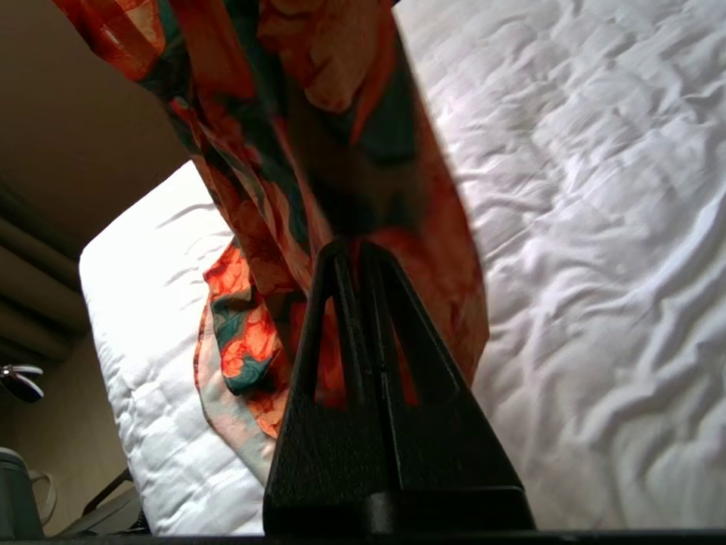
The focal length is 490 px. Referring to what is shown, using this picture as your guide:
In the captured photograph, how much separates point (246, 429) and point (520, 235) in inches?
16.45

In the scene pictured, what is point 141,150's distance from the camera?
1587mm

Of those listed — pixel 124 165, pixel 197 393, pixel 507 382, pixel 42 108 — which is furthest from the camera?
pixel 124 165

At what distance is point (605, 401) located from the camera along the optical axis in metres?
0.498

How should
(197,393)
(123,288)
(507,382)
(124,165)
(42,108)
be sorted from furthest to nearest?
(124,165) → (42,108) → (123,288) → (197,393) → (507,382)

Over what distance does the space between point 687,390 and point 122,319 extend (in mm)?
753

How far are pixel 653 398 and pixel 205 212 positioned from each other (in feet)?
2.241

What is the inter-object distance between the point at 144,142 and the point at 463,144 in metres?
1.250

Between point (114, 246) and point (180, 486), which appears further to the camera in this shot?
point (114, 246)

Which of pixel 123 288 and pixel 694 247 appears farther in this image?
pixel 123 288

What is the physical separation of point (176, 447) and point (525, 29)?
83.1cm

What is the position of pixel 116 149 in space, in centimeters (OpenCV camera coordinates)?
(-80.6, -40.2, 152.5)

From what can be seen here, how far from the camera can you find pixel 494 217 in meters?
0.652

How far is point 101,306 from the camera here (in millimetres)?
807

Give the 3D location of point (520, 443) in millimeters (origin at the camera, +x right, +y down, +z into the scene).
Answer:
(156, 171, 501)

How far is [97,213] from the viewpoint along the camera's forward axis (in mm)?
1583

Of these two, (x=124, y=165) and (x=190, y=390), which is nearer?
(x=190, y=390)

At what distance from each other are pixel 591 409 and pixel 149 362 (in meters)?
0.577

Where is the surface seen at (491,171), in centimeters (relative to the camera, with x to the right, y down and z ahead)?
(17.6, -13.9, 69.1)

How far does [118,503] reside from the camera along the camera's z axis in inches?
38.10

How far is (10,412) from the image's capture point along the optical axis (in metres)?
1.557

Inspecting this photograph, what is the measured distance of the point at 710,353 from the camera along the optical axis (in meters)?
0.495

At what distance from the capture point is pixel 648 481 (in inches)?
17.90
